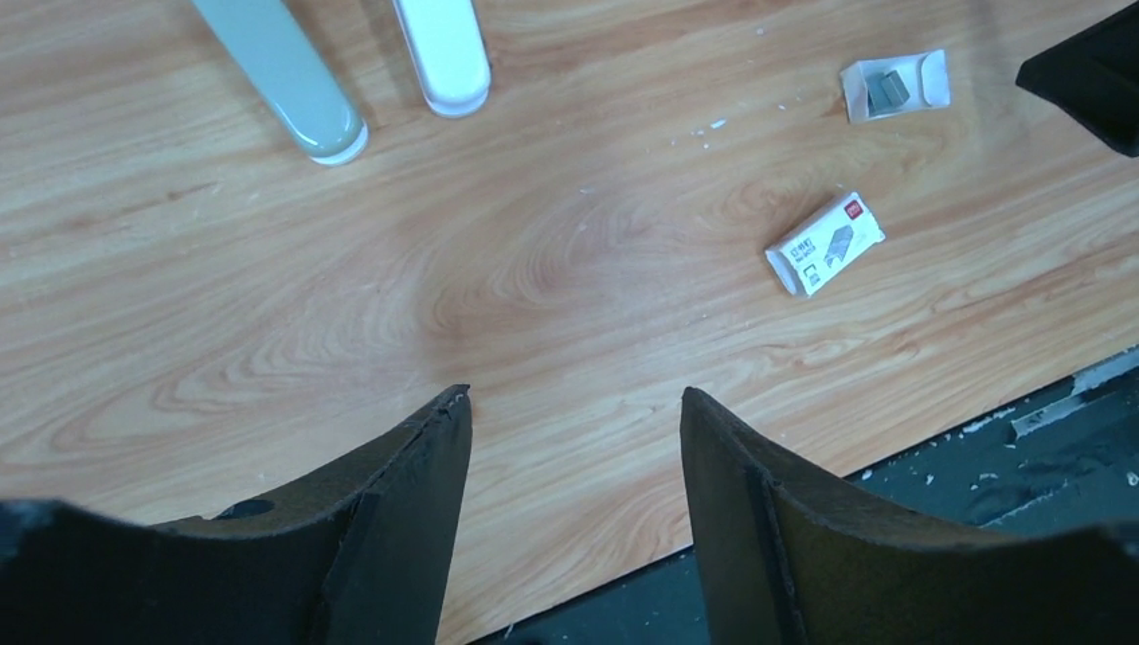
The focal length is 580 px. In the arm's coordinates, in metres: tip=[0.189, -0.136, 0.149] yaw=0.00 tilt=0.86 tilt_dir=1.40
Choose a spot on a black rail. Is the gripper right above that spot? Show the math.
Black rail: at (1048, 444)
Going straight down, the gripper lands at: (518, 349)
Offset right in the image ≈ 0.334 m
Offset up in the image ≈ -0.063 m
Image right, in the arm's axes = (cos(yaw), sin(yaw)) = (cos(0.00), sin(0.00)) = (1.000, 0.000)
Image up, in the arm's axes = (-sin(yaw), cos(yaw)) = (0.000, 1.000)
Move = offset right · image right + offset up · image up = 0.334 · (1.000, 0.000) + (-0.063) · (0.000, 1.000) = (0.334, -0.063) m
Target = tip + move = (0.189, -0.136) + (0.334, -0.063) = (0.523, -0.199) m
Distance to move = √(0.334² + (-0.063)²) = 0.340 m
Lined up (within 0.02 m)? 0.340 ≥ 0.02, so no
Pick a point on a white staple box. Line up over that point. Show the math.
White staple box: at (825, 242)
Going straight down, the gripper lands at: (518, 349)
Offset right in the image ≈ 0.156 m
Offset up in the image ≈ 0.056 m
Image right, in the arm's axes = (cos(yaw), sin(yaw)) = (cos(0.00), sin(0.00)) = (1.000, 0.000)
Image up, in the arm's axes = (-sin(yaw), cos(yaw)) = (0.000, 1.000)
Move = offset right · image right + offset up · image up = 0.156 · (1.000, 0.000) + 0.056 · (0.000, 1.000) = (0.156, 0.056) m
Target = tip + move = (0.189, -0.136) + (0.156, 0.056) = (0.345, -0.080) m
Distance to move = √(0.156² + 0.056²) = 0.166 m
Already lined up (within 0.02 m)? 0.166 ≥ 0.02, so no
